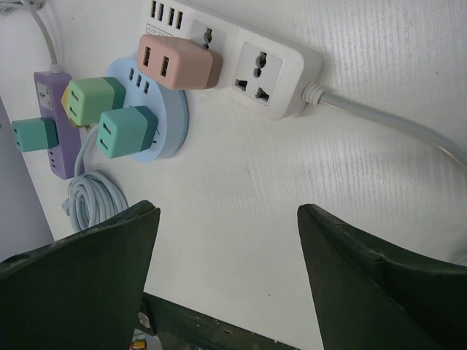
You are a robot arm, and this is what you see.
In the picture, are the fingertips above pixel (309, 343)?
yes
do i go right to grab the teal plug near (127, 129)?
no
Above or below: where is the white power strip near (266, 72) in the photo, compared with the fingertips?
above
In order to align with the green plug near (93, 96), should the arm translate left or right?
left
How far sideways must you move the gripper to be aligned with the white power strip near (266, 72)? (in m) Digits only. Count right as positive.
0.026
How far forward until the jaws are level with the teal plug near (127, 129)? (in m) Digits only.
0.105
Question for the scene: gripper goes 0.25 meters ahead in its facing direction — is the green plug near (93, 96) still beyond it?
no
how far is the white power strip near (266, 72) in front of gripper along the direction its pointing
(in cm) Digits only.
9.2
